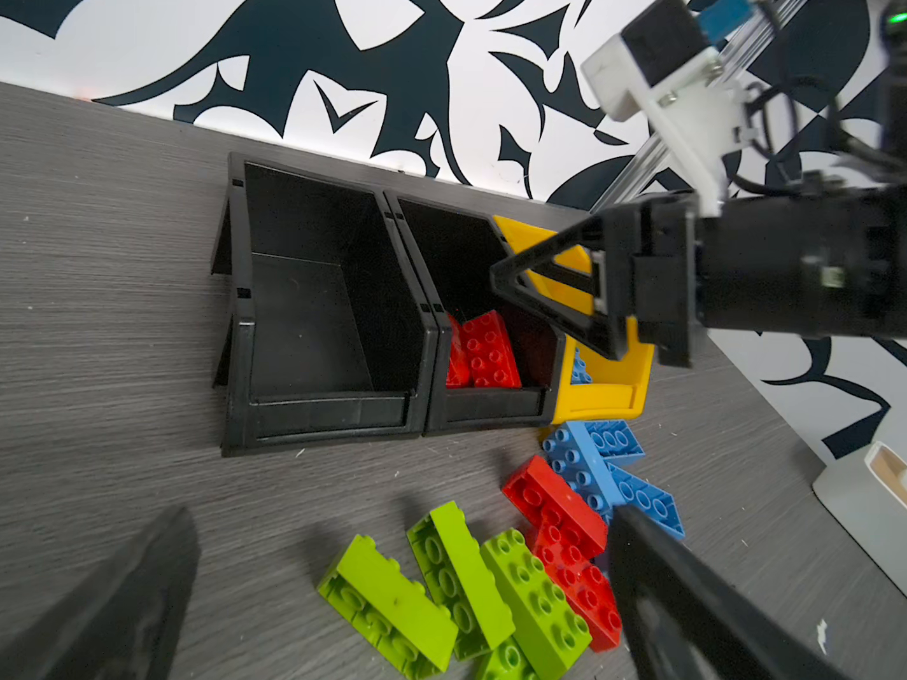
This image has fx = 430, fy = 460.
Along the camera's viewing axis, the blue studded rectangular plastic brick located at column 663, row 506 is 32.3 cm out.
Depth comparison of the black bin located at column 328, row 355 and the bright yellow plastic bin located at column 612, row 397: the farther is the bright yellow plastic bin.
